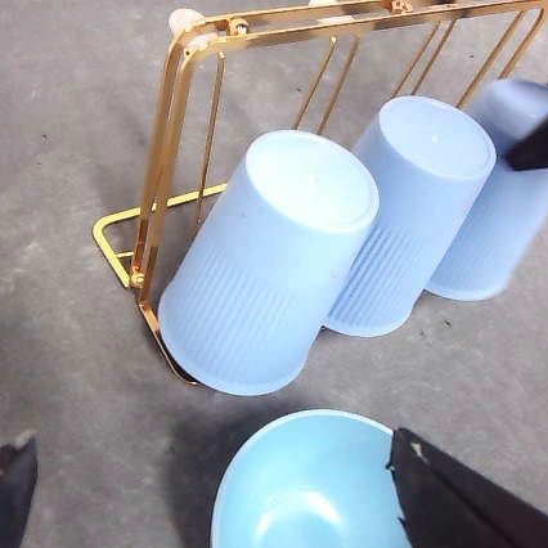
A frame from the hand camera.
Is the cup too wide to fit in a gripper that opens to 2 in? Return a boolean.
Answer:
true
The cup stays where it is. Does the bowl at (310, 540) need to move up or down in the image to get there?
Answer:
up
